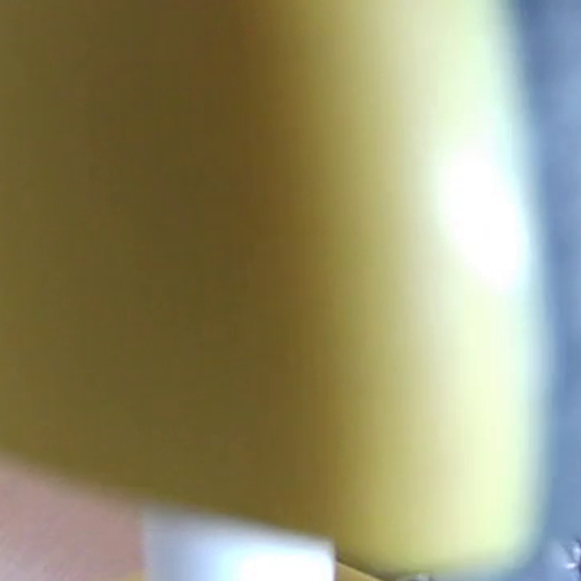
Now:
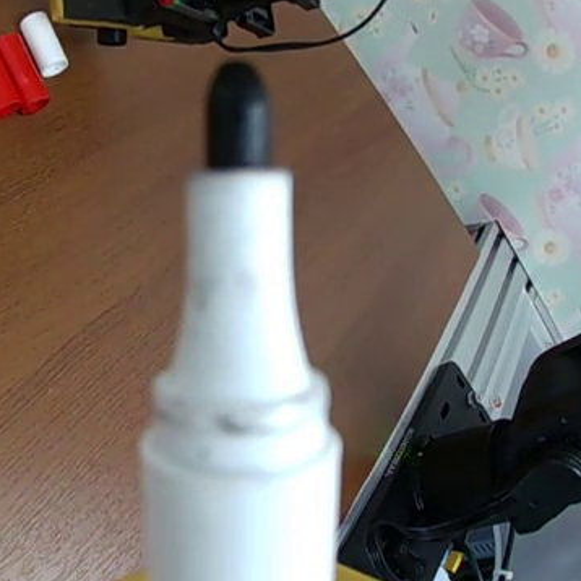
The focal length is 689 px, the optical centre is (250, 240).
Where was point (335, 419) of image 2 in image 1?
hidden
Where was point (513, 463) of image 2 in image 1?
moved
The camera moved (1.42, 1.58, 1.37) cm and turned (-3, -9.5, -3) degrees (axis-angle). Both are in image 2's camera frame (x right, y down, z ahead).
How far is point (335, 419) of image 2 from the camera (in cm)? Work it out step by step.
Match in image 1: hidden, so can't triangulate
Estimated depth ≈ 37.1 cm
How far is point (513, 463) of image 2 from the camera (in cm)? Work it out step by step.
Match in image 1: it moved, so can't triangulate
Estimated depth ≈ 31.8 cm
